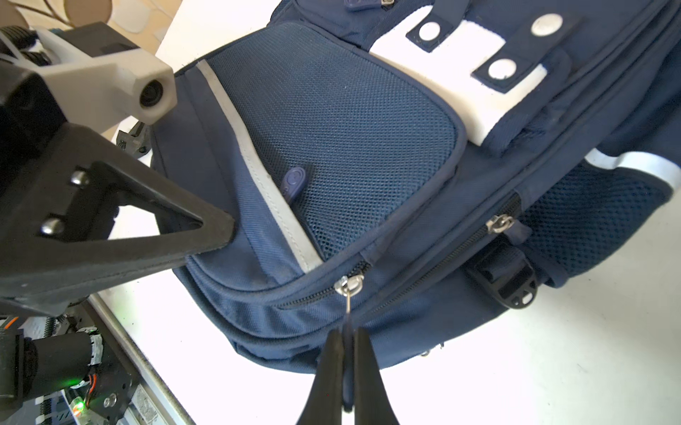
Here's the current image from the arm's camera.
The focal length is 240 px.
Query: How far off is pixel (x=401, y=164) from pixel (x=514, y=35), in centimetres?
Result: Straight line: 10.2 cm.
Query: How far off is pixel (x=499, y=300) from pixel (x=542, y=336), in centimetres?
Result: Straight line: 7.0 cm.
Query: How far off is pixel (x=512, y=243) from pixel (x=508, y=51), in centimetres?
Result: Straight line: 10.8 cm.
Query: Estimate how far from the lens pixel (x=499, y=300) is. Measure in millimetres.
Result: Pixel (x=499, y=300) sits about 150 mm away.
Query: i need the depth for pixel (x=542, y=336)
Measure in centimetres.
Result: The camera is 18.0 cm from pixel (x=542, y=336).
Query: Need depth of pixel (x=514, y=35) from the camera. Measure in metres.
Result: I'd say 0.138 m.
